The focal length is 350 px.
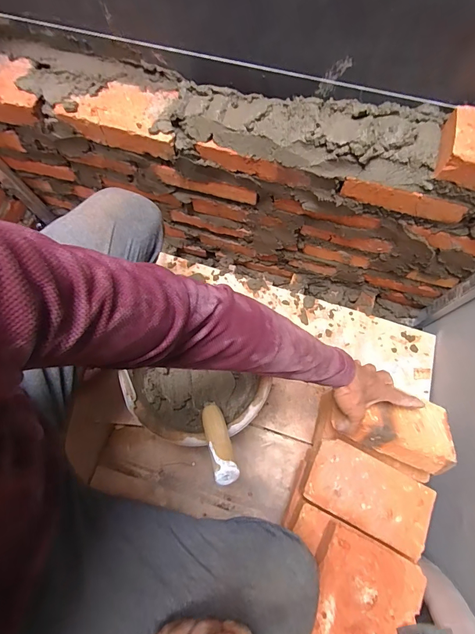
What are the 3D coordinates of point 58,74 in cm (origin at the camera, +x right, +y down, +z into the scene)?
(-27.7, -38.2, 53.1)

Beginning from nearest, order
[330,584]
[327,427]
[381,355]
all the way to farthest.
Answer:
1. [330,584]
2. [327,427]
3. [381,355]

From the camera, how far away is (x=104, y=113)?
0.521 metres

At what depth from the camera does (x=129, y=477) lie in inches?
27.88

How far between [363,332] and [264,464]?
0.347 metres

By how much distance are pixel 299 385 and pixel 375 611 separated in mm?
366

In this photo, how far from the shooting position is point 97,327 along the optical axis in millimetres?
229

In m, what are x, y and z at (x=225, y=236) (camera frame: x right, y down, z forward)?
(-0.022, -0.183, 0.752)

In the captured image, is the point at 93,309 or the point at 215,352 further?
the point at 215,352

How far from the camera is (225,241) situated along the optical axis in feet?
2.550

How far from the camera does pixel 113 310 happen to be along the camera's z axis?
0.242 meters

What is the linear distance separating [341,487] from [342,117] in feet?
1.798

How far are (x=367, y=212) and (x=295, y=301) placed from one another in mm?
295

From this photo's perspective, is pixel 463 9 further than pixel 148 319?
Yes

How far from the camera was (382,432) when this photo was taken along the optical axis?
52.2 centimetres

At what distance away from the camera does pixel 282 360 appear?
0.416 metres

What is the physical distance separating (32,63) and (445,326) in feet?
2.961

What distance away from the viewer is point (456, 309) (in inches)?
27.68

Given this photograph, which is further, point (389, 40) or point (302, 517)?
point (302, 517)

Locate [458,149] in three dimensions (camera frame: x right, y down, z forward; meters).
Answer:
(0.285, -0.218, 0.410)

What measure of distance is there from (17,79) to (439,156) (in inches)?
25.34

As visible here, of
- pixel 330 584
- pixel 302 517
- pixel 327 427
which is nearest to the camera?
pixel 330 584

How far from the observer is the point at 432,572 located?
531 mm
